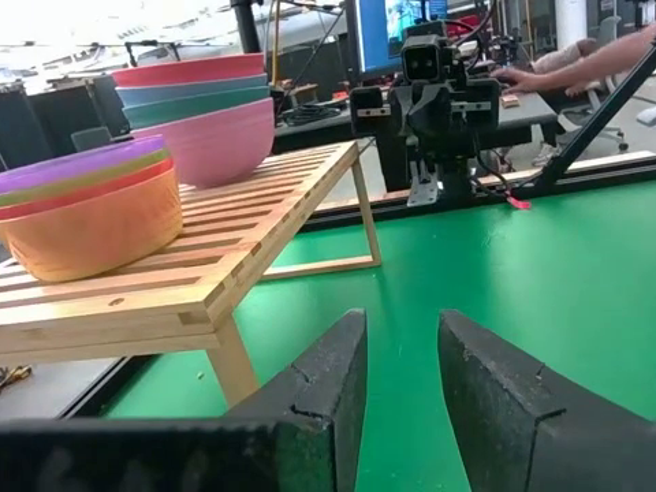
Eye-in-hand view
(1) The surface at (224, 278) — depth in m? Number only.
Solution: 0.231
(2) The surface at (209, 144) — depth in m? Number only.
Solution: 0.431
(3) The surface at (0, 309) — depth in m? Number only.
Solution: 0.263
